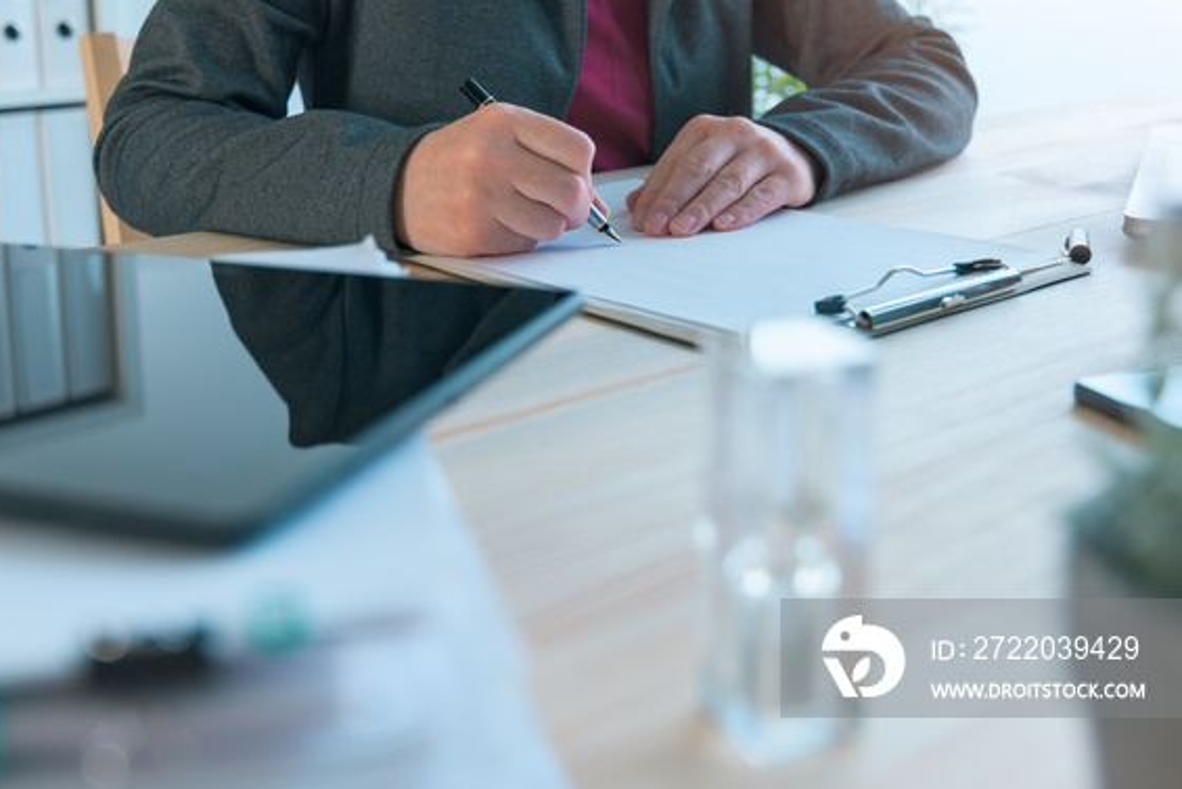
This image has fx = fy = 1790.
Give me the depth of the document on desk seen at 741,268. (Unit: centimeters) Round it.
80 centimeters

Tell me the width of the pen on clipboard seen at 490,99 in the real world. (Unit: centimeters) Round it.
1 centimeter

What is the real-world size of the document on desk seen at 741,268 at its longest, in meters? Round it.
0.30 meters

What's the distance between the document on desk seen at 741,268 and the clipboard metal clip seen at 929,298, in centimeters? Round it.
10 centimeters

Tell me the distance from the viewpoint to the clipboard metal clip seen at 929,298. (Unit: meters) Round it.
0.74 meters

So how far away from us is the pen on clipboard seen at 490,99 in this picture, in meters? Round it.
0.92 meters

